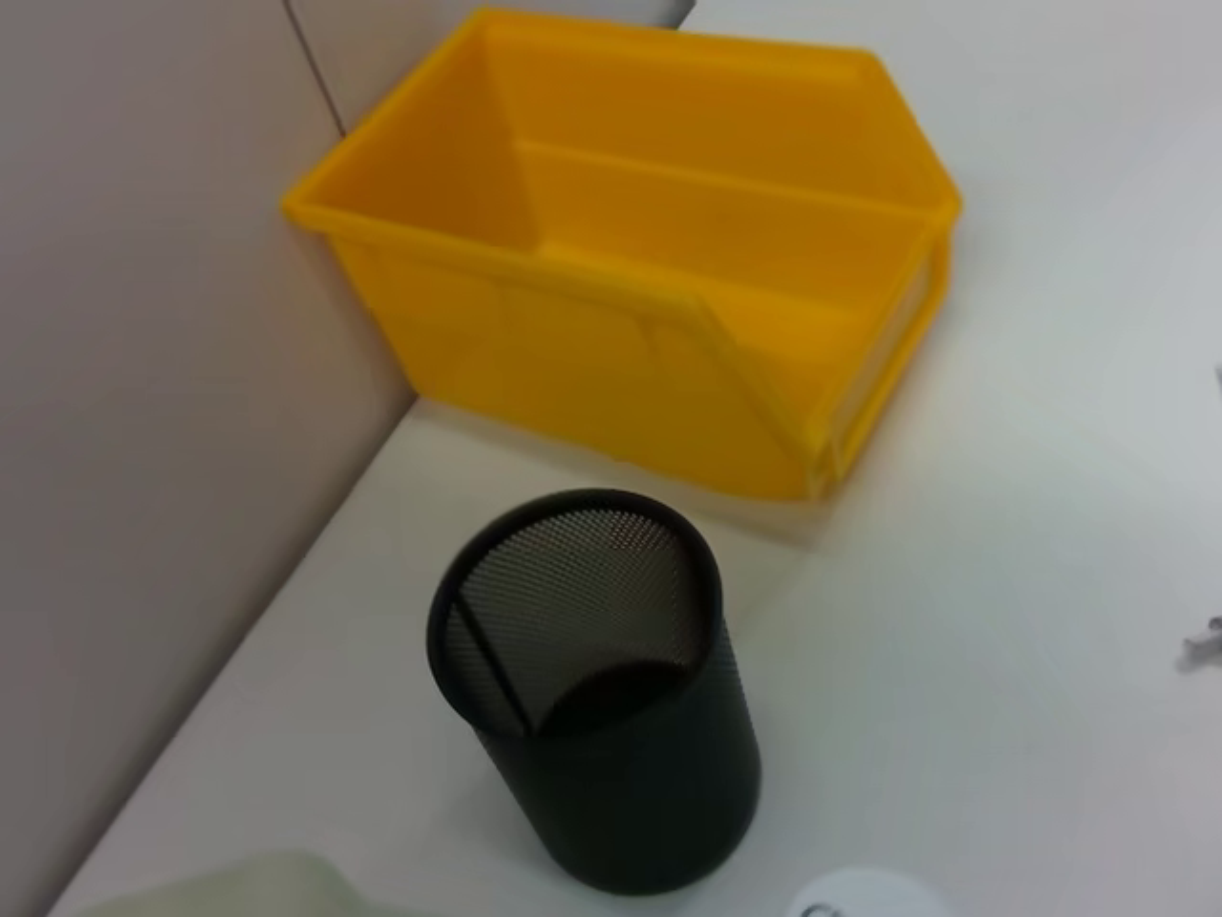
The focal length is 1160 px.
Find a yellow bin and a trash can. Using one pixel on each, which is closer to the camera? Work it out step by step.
Yellow bin: pixel (652, 247), depth: about 54.6 cm
Trash can: pixel (579, 644), depth: about 40.0 cm
Depths: 40.0 < 54.6
Closer to the camera: trash can
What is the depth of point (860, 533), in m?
0.441
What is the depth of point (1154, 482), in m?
0.428
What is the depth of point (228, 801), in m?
0.425
